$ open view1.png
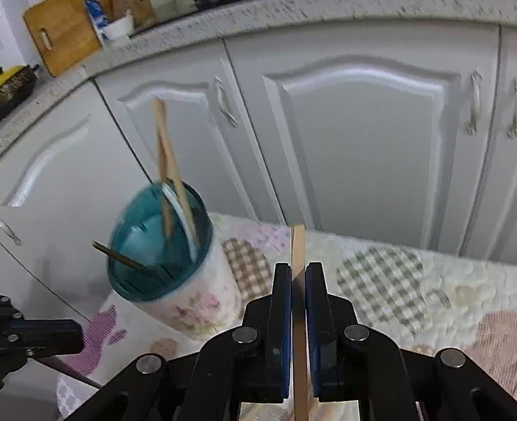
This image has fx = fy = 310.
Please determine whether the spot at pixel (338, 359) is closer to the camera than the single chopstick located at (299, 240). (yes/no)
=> Yes.
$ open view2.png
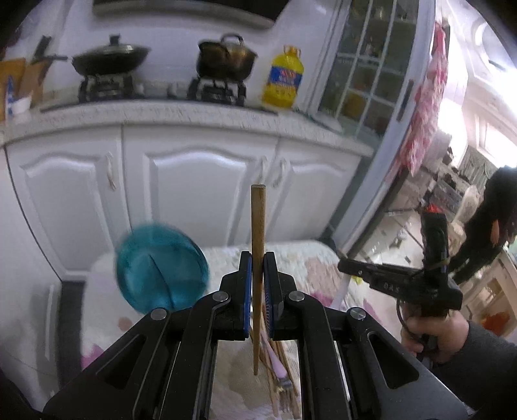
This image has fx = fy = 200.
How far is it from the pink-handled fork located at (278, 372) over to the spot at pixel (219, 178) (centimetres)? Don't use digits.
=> Fifty-two centimetres.
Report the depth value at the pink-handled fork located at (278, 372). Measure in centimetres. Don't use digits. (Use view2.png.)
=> Twenty-four centimetres.
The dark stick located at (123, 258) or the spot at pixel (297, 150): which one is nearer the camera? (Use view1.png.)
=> The dark stick located at (123, 258).
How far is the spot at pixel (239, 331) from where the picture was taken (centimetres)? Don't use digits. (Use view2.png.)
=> Seven centimetres.
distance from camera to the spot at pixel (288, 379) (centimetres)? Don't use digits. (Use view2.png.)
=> Twenty-two centimetres.
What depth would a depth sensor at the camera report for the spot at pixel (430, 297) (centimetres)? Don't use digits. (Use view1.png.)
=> Twenty-eight centimetres.
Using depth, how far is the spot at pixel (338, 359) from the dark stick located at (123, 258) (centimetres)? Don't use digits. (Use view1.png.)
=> Twenty-eight centimetres.
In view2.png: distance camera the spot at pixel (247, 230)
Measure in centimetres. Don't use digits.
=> Seventy-nine centimetres.
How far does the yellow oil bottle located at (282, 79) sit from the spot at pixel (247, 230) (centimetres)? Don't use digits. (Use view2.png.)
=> Seventy-five centimetres.
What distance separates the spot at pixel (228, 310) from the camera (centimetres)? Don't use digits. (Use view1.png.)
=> Thirty-two centimetres.
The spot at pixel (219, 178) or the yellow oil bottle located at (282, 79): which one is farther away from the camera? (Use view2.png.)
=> The yellow oil bottle located at (282, 79).
